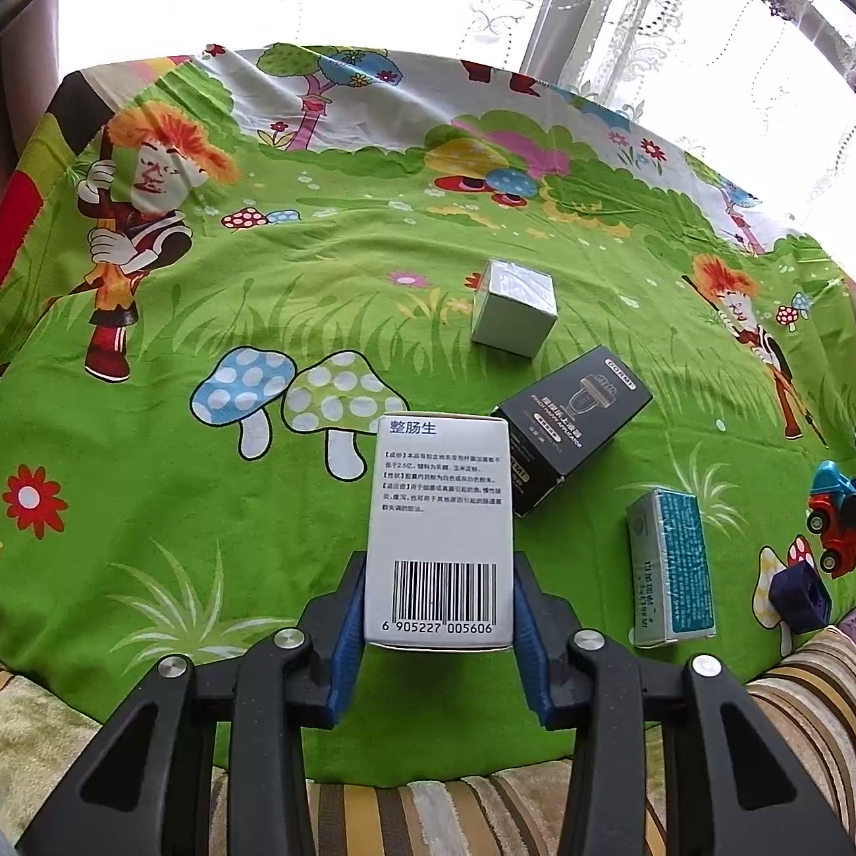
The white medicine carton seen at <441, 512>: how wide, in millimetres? Best guess: 38 mm.
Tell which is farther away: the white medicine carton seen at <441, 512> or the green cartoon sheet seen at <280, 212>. It's the green cartoon sheet.
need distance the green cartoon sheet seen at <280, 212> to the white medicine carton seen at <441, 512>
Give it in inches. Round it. Roughly 11 in in a straight line.
